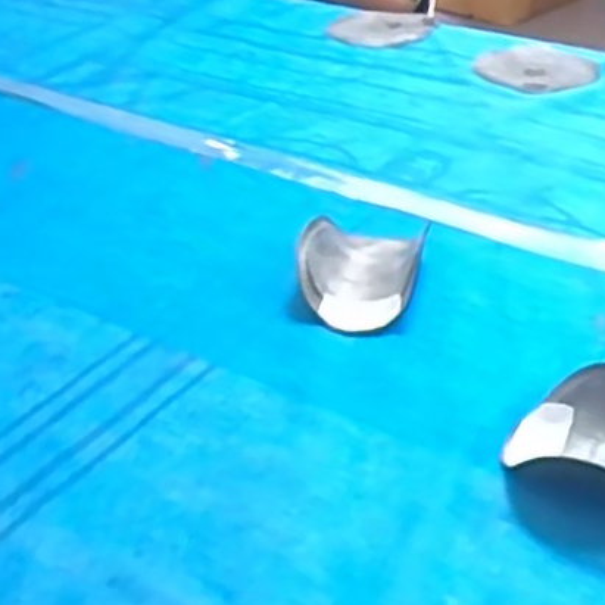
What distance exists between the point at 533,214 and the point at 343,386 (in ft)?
1.016

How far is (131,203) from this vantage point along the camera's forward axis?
988 millimetres

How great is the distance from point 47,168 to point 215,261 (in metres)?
0.300

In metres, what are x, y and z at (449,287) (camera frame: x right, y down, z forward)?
(0.120, -0.012, 0.816)

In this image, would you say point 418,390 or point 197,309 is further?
point 197,309

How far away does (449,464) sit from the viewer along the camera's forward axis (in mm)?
646

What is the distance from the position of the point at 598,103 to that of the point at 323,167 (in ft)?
1.122

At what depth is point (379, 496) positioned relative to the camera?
0.627 metres

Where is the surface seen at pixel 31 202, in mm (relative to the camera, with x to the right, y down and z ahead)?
(-271, -100, 1009)

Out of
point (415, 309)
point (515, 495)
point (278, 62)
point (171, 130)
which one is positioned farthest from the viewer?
point (278, 62)

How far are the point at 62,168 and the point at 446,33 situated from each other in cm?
55.3

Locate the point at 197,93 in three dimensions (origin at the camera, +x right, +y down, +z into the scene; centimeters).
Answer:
(-12.9, -25.9, 124.4)

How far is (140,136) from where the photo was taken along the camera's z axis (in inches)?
44.64

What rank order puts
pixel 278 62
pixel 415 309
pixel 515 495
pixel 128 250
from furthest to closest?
pixel 278 62
pixel 128 250
pixel 415 309
pixel 515 495

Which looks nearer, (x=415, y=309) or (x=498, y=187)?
(x=415, y=309)

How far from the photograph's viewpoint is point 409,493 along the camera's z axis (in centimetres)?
62.8

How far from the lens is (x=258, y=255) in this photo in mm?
880

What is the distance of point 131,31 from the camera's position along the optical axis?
145.2 cm

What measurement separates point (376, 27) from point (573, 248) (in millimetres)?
630

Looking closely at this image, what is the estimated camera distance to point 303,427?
687 mm

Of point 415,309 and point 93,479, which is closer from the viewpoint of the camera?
point 93,479

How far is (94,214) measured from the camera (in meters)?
0.982

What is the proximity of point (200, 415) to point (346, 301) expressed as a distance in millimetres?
156
